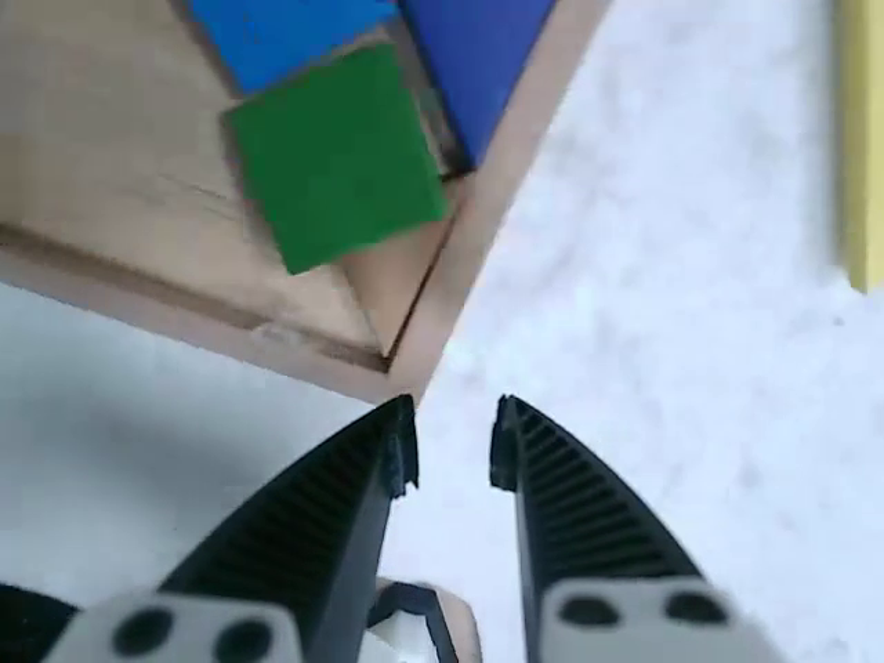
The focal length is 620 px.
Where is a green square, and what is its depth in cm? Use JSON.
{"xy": [336, 159], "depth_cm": 12.5}
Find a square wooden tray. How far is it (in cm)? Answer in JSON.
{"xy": [127, 224], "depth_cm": 14.5}
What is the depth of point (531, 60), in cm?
11.7
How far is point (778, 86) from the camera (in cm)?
12.7
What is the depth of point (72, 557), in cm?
20.1
